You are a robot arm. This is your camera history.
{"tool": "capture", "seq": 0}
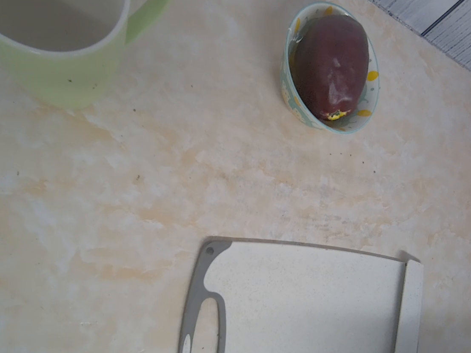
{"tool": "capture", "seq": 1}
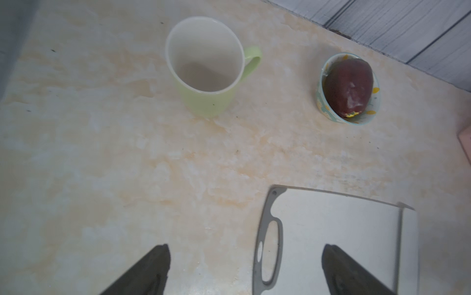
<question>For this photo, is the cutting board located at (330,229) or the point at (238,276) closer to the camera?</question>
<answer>point at (238,276)</answer>
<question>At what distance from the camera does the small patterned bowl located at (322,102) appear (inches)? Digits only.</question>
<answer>10.6</answer>
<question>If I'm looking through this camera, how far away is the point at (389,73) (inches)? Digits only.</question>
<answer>14.6</answer>
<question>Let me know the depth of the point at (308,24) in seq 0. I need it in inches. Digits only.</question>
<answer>11.7</answer>
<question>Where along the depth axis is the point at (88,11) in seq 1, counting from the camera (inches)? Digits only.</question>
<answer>9.6</answer>
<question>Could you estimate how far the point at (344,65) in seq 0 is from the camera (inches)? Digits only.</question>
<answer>11.0</answer>
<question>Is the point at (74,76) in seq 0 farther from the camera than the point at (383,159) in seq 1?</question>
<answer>No</answer>
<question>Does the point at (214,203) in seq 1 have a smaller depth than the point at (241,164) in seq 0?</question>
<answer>Yes</answer>
